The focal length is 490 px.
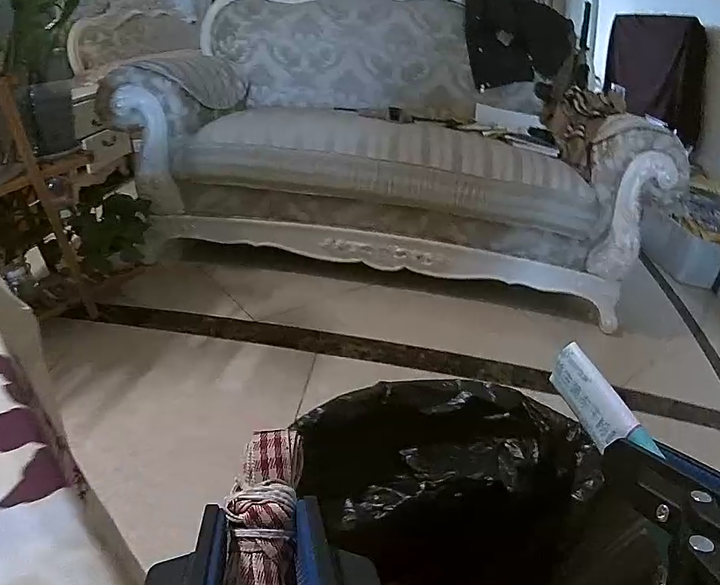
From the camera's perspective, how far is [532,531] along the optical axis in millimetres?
312

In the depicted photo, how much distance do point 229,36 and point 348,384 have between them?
5.182 feet

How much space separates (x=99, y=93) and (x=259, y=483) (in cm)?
162.6

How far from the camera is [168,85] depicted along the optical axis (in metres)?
1.35

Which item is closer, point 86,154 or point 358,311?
point 86,154

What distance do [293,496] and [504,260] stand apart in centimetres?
147.6

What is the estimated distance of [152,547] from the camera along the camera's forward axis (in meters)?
0.72

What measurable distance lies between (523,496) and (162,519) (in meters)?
0.73

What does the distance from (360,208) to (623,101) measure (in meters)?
1.00

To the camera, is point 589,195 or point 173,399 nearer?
point 173,399

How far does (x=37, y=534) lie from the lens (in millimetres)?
132

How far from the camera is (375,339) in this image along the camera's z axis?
4.444 ft

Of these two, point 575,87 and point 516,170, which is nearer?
point 516,170

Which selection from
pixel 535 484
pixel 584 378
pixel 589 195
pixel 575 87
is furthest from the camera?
pixel 575 87

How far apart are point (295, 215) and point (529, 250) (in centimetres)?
73.2

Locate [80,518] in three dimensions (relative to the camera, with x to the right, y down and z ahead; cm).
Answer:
(-10.2, 8.1, 14.5)

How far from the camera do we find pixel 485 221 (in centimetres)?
144.9

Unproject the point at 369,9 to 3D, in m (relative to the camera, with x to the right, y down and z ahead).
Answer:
(0.100, -1.180, 1.799)

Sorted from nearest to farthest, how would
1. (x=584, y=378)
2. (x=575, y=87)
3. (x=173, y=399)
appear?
(x=584, y=378), (x=173, y=399), (x=575, y=87)

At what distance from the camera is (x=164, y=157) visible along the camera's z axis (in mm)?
1434

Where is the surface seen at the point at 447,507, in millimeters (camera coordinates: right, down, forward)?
(61, 135, 294)

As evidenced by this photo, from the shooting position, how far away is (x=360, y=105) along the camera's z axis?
1.86 meters

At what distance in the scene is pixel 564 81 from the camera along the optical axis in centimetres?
165.9
